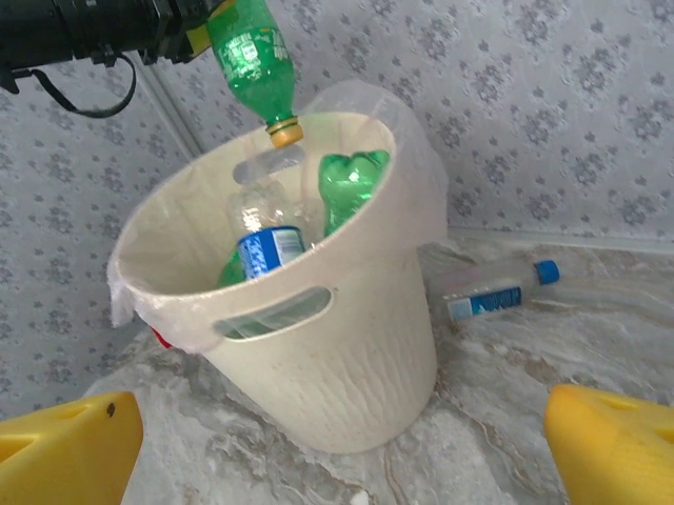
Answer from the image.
**Question:** Turn the image upside down: which of the yellow cap seen at (286, 132) or the green bottle seen at (249, 47) would now appear higher?
**Answer:** the yellow cap

**Question:** Plotting raw top-origin pixel (x, y) centers on a standard y-up chart, which point sits nearer the chart's bottom, the green bottle seen at (249, 47) or the yellow cap seen at (286, 132)?
**Answer:** the green bottle

